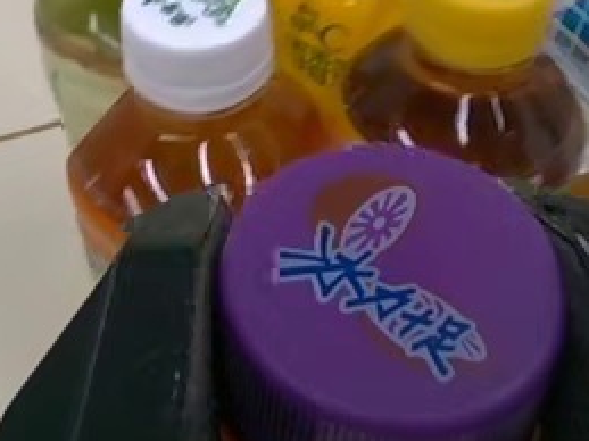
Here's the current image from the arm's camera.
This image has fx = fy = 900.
Q1. Depth to the spot at pixel <471, 173>, please. (in mm)
A1. 89 mm.

Q2. is the camera less than 87 mm away from the spot at pixel <485, 57>
Return a boolean.
A2. False

Q3. Next, the distance between the spot at pixel <51, 392> and the spot at pixel <485, 57>. (in mm)
A3. 134 mm.

Q4. For this image, determine the depth of the spot at pixel <337, 280>. (in mm)
A4. 79 mm.

